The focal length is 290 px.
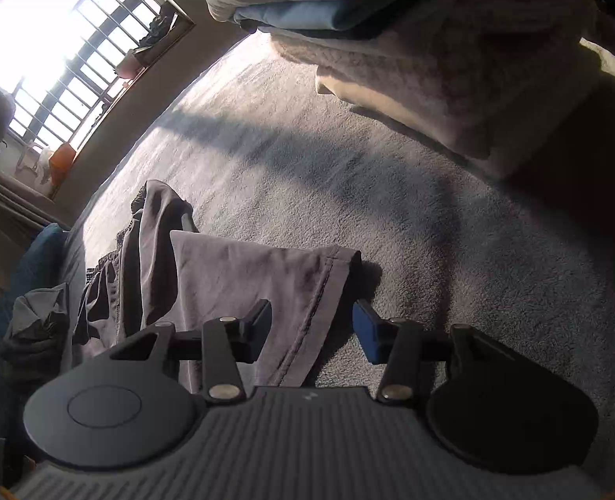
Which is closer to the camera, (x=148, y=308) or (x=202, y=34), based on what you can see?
(x=148, y=308)

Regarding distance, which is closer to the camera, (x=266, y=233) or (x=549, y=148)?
(x=549, y=148)

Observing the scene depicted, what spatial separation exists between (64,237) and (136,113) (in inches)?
32.40

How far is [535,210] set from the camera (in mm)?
167

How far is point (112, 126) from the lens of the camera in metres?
1.321

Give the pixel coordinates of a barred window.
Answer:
(70, 66)

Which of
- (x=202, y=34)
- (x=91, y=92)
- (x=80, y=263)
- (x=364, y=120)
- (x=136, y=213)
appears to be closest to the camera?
(x=364, y=120)

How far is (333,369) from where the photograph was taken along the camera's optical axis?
0.659 ft

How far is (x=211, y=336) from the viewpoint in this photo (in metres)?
0.085

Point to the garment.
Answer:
[242,279]

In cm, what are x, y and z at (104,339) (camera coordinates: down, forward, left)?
(14.7, 37.6, 32.8)

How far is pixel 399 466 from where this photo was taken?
0.122 ft

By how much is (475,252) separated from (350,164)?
0.510ft

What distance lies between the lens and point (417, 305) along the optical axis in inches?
7.67

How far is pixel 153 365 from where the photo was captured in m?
0.063

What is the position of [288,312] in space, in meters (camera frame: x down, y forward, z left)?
(0.050, 0.229, 0.015)

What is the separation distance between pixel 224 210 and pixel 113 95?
2.226 metres

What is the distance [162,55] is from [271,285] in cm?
163.3

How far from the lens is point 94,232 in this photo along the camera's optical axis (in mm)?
706
